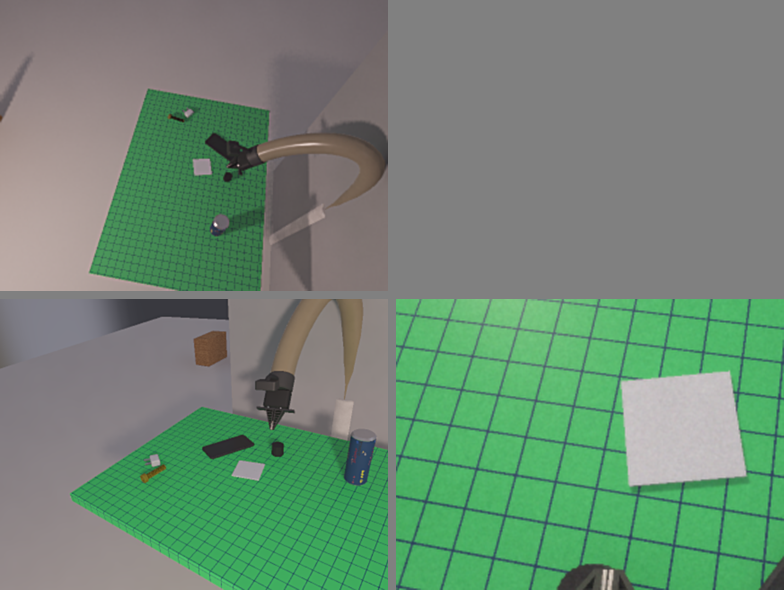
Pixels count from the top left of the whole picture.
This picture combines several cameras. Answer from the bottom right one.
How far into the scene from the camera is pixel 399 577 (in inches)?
8.17

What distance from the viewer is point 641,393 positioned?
0.726ft

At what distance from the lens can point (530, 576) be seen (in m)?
0.193

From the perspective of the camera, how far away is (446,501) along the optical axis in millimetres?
220

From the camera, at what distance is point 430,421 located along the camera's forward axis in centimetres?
24.3

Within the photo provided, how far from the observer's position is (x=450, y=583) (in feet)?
0.658

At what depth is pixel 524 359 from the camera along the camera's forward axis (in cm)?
24.9

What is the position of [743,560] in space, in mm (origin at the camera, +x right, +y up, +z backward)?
(90, -67, -173)

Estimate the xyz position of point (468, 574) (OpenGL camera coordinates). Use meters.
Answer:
(-0.072, -0.079, -0.200)

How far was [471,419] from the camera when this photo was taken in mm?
239

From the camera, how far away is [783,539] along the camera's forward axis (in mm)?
173
